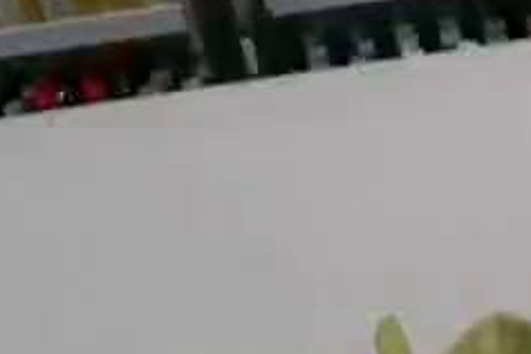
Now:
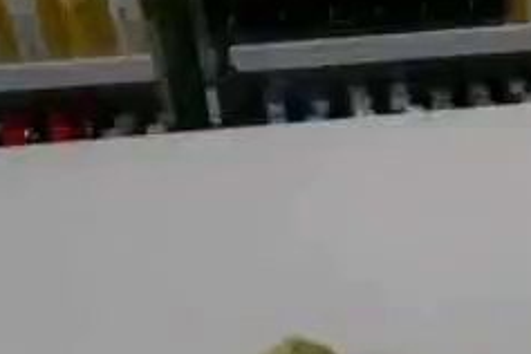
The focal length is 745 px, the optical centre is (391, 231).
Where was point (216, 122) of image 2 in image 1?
[253, 71]
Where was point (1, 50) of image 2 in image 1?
[24, 9]
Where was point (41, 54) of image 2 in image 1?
[66, 11]
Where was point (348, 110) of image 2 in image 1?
[395, 50]
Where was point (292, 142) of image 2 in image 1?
[341, 91]
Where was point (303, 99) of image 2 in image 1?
[346, 41]
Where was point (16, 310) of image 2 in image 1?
[32, 310]
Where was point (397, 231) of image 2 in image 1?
[466, 193]
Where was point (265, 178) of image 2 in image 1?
[308, 135]
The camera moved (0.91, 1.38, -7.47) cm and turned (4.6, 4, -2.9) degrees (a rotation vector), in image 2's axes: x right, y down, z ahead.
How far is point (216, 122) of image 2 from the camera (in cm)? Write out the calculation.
Match in image 1: (253, 71)
Lens distortion: small
Corrected for the turn = (253, 71) rotated by (-4.6, -4, 2.9) degrees = (208, 123)
Parallax in x = 208 − 216 = -8 px, too small to triangulate
Estimated depth ≈ 108.2 cm
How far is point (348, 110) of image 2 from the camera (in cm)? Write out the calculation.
Match in image 1: (395, 50)
Lens distortion: small
Corrected for the turn = (395, 50) rotated by (-4.6, -4, 2.9) degrees = (351, 111)
Parallax in x = 351 − 348 = 3 px, too small to triangulate
Estimated depth ≈ 127.3 cm
